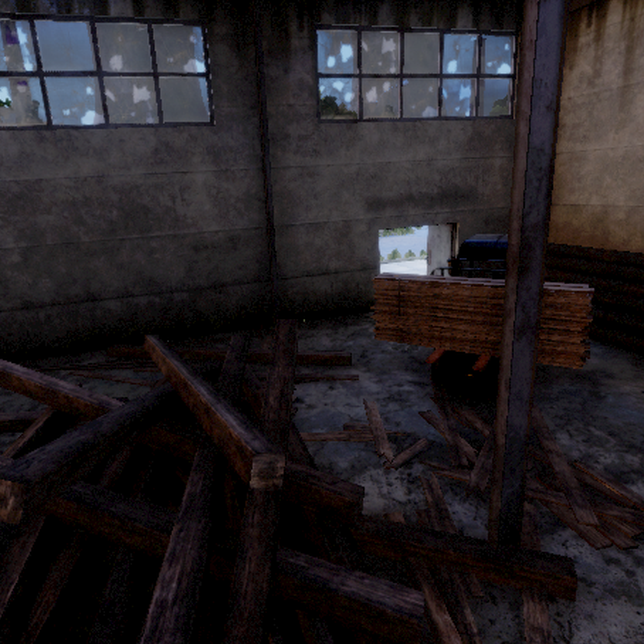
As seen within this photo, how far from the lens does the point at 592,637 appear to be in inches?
146

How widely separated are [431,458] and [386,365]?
10.1 feet

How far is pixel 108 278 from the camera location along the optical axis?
9817mm

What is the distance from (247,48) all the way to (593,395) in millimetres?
9434

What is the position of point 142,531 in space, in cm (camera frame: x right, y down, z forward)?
(-131, 152, 325)

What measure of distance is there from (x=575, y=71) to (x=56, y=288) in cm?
1372

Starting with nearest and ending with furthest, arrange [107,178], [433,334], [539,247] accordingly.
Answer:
[539,247]
[433,334]
[107,178]

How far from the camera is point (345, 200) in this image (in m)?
11.3

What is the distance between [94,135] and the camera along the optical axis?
898cm

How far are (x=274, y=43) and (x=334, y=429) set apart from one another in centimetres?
840

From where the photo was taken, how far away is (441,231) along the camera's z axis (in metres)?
13.3

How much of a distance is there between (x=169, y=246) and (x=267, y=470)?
830 centimetres

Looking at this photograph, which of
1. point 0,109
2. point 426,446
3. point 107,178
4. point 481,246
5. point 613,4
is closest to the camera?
point 426,446

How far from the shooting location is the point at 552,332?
5.81 meters

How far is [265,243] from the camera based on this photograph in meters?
10.9

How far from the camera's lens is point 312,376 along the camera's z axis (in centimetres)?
823

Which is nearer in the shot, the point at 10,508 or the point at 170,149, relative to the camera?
the point at 10,508

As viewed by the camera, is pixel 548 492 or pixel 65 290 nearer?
pixel 548 492

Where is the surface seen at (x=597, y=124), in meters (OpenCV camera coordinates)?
(6.74, -4.89, 11.63)

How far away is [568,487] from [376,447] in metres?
2.12

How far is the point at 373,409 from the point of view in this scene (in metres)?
7.07

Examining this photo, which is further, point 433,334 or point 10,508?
point 433,334

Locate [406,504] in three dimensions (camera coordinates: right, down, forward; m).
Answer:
(0.90, 1.99, 5.13)
